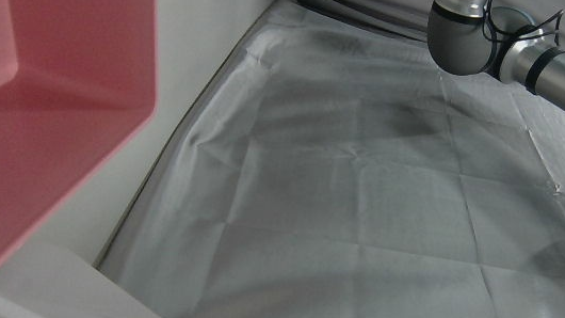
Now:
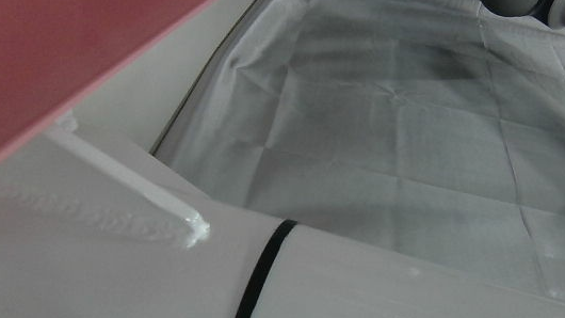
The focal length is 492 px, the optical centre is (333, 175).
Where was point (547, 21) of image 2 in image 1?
[499, 77]
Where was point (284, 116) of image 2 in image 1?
[245, 189]
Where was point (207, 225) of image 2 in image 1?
out of view
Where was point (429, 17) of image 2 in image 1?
[389, 74]
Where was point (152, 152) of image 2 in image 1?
[111, 239]
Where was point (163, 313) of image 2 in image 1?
out of view
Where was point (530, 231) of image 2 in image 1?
[491, 291]
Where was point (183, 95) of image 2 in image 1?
[143, 178]
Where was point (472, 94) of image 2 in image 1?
[433, 150]
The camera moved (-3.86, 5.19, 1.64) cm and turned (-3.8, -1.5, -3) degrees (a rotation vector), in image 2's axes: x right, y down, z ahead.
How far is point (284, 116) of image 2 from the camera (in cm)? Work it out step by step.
Same point in image 1: (245, 189)
Lens distortion: small
Corrected for the turn = (245, 189) rotated by (3.8, 1.5, 3) degrees = (258, 152)
Parallax in y = 152 - 116 = 36 px
Pixels from centre = 152 - 175 = -23 px
Depth = (focal length * move down - pixels from centre * move ahead) / parallax = (492 * 5.19 - (-23) * 1.64) / 36 = (2553.48 - (-37.72)) / 36 = 2591.2 / 36 = 72.0 cm
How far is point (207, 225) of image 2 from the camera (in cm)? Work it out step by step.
Same point in image 1: out of view, so can't triangulate
Depth by eye ≈ 25.2 cm
